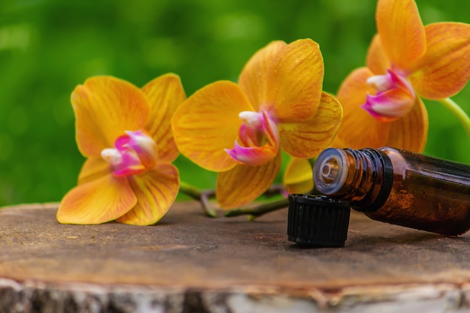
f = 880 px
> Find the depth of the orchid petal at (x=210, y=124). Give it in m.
Around 0.345 meters.
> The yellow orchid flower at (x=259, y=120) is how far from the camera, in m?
Around 0.330 meters.
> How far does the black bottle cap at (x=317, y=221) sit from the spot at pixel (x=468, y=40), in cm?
Roughly 10.2 centimeters in a straight line.
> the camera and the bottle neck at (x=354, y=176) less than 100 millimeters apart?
No
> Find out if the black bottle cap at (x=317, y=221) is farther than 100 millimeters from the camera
Yes
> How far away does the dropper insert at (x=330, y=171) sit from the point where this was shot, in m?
Somewhere near 0.295 meters.
